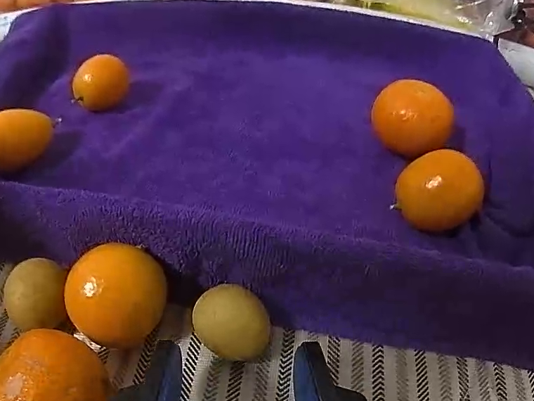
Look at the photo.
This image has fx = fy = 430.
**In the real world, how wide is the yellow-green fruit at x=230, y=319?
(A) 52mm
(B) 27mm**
(B)

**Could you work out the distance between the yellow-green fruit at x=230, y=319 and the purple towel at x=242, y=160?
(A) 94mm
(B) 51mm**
(A)

